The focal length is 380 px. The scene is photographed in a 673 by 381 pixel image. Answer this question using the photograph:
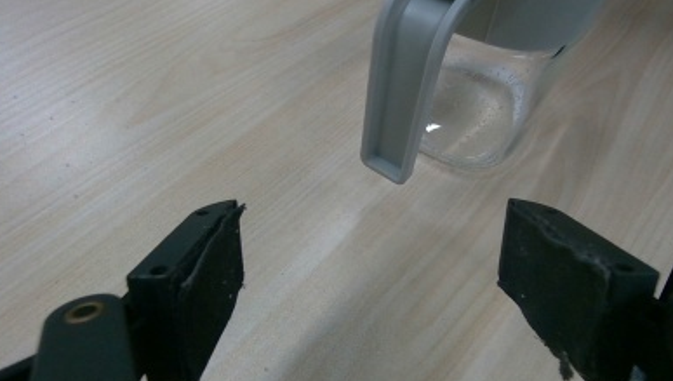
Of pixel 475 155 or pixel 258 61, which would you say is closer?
pixel 475 155

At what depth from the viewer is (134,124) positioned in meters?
0.205

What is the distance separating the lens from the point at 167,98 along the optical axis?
0.710 ft

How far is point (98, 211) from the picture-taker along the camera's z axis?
0.174m

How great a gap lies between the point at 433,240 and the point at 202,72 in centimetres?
16.8

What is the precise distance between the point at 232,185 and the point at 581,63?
219mm

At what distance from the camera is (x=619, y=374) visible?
69mm

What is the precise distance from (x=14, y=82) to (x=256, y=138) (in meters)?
0.155

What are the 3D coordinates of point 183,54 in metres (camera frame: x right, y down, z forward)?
(-0.096, -0.085, 0.239)

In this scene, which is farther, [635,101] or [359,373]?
[635,101]

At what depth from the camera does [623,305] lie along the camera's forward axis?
2.58 inches

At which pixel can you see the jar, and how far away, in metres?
(482, 98), 0.211 metres

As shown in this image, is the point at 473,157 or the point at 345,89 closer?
the point at 473,157

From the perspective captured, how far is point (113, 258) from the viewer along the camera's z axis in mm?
161

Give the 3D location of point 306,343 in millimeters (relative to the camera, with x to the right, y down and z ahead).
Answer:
(-11, 57, 140)

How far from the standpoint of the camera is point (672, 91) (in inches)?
8.39

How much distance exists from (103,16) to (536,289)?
0.311 m

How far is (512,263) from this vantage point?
9.5cm
